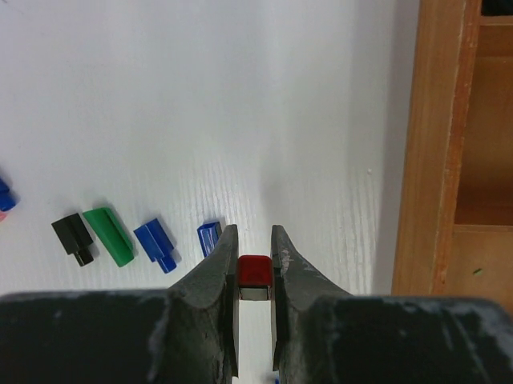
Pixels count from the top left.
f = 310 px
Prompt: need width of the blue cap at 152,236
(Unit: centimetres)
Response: approx. 1.6 centimetres

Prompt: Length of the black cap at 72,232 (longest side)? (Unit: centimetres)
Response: approx. 3.3 centimetres

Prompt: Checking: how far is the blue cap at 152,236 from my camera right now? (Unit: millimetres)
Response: approx. 190 millimetres

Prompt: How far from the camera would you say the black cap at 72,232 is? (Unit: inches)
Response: approx. 7.7 inches

